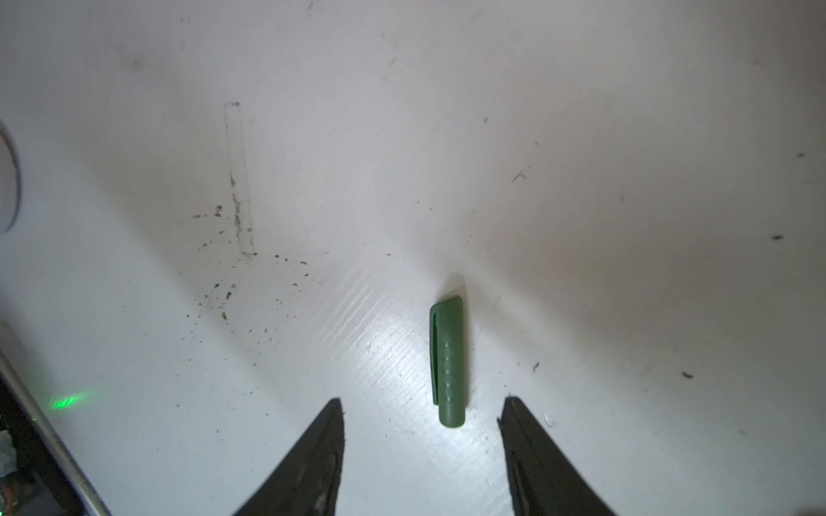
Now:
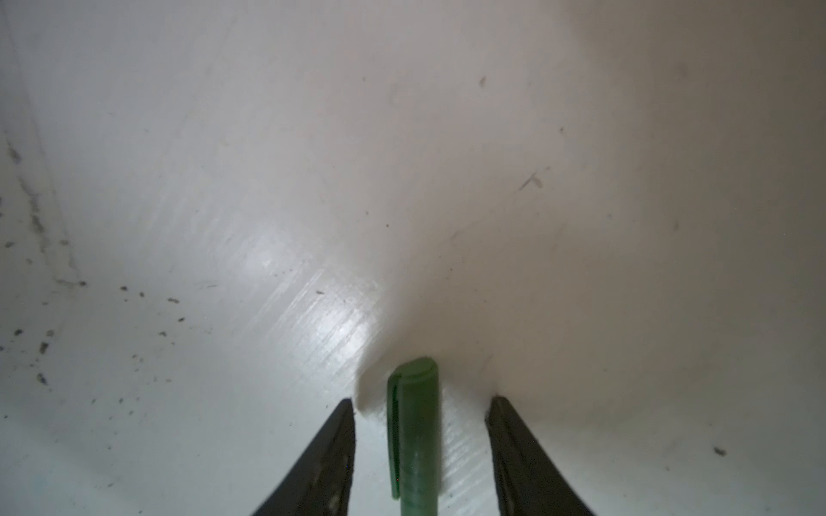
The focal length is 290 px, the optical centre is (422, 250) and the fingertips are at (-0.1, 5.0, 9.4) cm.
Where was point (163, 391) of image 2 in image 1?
[291, 324]
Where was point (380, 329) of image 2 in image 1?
[425, 278]
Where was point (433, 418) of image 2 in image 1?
[461, 340]
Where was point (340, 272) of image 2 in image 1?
[401, 241]
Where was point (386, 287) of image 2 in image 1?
[430, 249]
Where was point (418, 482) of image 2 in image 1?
[450, 392]
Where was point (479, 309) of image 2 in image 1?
[490, 261]
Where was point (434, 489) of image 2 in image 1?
[462, 399]
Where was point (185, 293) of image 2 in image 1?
[310, 258]
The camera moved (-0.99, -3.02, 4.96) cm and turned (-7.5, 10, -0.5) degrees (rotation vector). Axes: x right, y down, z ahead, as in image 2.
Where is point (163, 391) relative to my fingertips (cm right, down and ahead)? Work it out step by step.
In image 1: (291, 324)
Lens distortion: small
With the camera's turn undone = (291, 324) rotated by (7.5, -10, 0.5) degrees = (228, 289)
Disparity in y = 289 − 391 = -102 px
Pixels from centre = 289 − 250 = 39 px
Depth = (focal length × move down − pixels from centre × move ahead) / disparity = (290 × (-3.02) − 39 × 4.96) / (-102) = (-875.8 − 193.44) / (-102) = -1069.24 / (-102) = 10.5 cm
Right of the camera ≈ -9.5 cm
Down from the camera ≈ 4.8 cm
From the fingertips = (right, down, depth) − fingertips = (-9.5, 4.8, 10.5) − (-0.1, 5.0, 9.4) = (-9.4, -0.2, 1.1) cm
Between the fingers? no
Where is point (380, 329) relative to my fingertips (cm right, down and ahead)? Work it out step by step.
In image 1: (425, 278)
Lens distortion: small
With the camera's turn undone = (425, 278) rotated by (7.5, -10, 0.5) degrees = (374, 240)
Disparity in y = 240 − 329 = -89 px
Pixels from centre = 240 − 250 = -10 px
Depth = (focal length × move down − pixels from centre × move ahead) / disparity = (290 × (-3.02) − (-10) × 4.96) / (-89) = (-875.8 − (-49.6)) / (-89) = -826.2 / (-89) = 9.3 cm
Right of the camera = (x − centre x) × depth / focal length = (380 − 422) × 9.3 / 290 = -1.3 cm
Down from the camera = (y − centre y) × depth / focal length = (329 − 250) × 9.3 / 290 = 2.5 cm
From the fingertips = (right, down, depth) − fingertips = (-1.3, 2.5, 9.3) − (-0.1, 5.0, 9.4) = (-1.2, -2.5, -0.1) cm
Between the fingers? no
